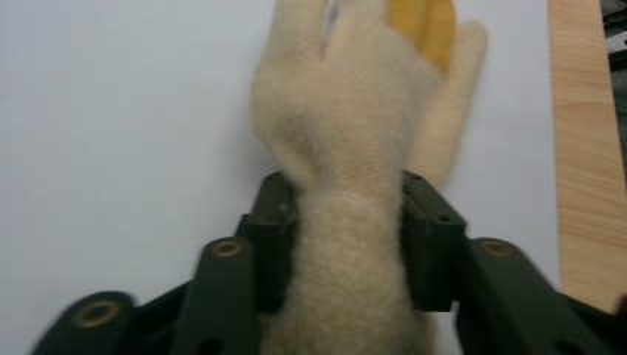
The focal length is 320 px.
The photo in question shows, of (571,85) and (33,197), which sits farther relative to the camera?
(571,85)

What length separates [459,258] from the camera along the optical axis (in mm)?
72

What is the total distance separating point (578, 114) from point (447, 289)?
0.500ft

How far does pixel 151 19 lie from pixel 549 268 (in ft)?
0.706

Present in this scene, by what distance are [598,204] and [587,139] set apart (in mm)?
35

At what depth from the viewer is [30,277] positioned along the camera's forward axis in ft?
0.354

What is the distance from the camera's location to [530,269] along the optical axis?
6.3 centimetres

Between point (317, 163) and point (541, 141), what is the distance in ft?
0.429

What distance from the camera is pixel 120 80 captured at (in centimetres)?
14.4

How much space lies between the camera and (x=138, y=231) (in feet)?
0.382

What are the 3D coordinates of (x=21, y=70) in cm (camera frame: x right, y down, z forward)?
(-13.2, -4.8, 14.5)

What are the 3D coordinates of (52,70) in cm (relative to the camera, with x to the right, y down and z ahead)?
(-11.9, -4.9, 14.5)

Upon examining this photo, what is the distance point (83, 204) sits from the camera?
11.9 cm

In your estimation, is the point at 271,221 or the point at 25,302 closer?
the point at 271,221

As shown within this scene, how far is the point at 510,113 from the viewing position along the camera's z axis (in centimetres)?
16.0

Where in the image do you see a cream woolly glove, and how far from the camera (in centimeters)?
(355, 148), 8.2 centimeters

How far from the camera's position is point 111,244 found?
11.4cm

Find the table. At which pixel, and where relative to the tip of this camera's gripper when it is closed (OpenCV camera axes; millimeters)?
(584,148), offset (124, -21, 44)

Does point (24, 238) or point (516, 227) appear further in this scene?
point (516, 227)
